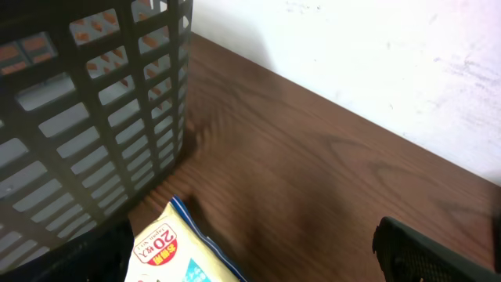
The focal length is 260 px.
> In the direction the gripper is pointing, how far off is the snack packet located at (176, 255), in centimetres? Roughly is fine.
~10 centimetres
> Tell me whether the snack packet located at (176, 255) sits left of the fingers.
yep
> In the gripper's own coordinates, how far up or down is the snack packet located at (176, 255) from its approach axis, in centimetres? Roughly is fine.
13 centimetres down
